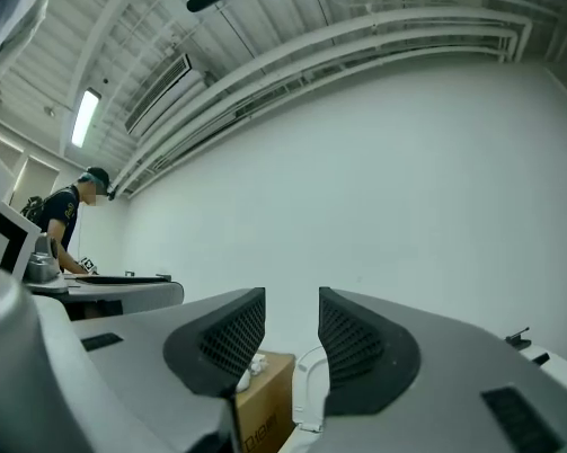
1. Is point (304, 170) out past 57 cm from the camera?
yes
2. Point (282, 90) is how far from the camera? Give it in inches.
approximately 51.5 in
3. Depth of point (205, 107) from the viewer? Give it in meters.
approximately 1.350 m
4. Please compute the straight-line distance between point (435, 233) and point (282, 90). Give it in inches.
approximately 65.2 in
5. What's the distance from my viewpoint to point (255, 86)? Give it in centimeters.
approximately 111.3 cm
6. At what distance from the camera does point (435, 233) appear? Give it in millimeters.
approximately 682 mm
